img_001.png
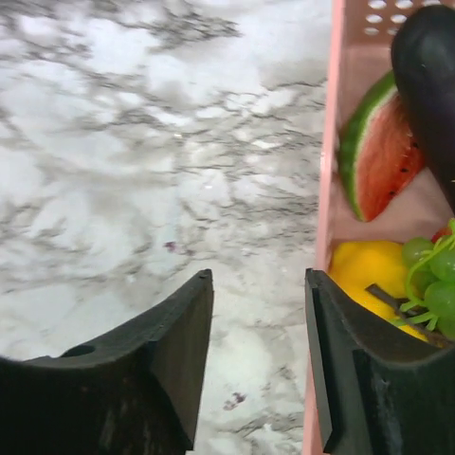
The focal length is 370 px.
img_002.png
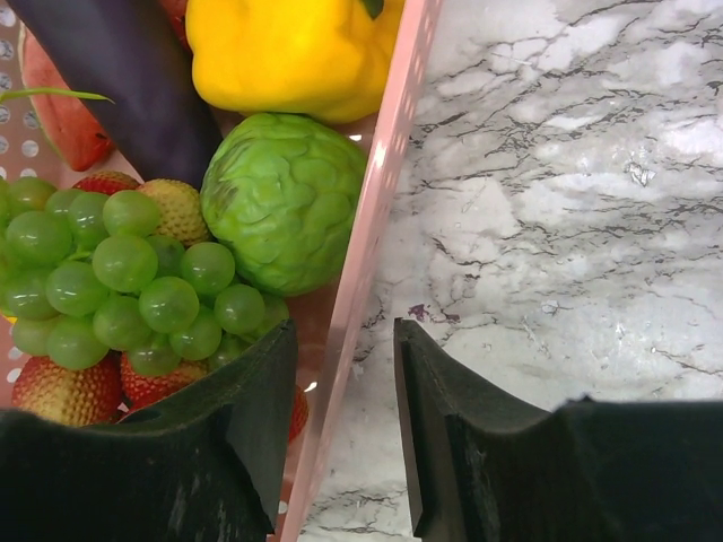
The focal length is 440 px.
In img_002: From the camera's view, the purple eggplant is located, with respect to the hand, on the left.
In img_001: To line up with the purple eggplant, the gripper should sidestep right.
